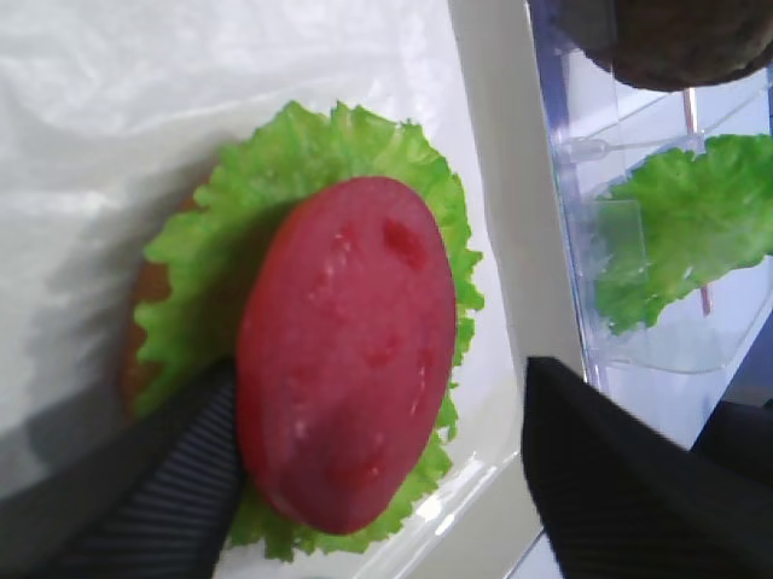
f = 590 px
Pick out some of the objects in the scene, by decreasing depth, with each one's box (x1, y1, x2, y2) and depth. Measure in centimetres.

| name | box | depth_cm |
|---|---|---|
| clear plastic container | [530, 0, 773, 387] | 28.7 |
| green lettuce leaf | [595, 135, 773, 334] | 27.0 |
| brown burger patty | [558, 0, 773, 92] | 23.8 |
| green lettuce leaf | [134, 103, 483, 561] | 12.5 |
| brown burger patty | [120, 197, 198, 414] | 12.0 |

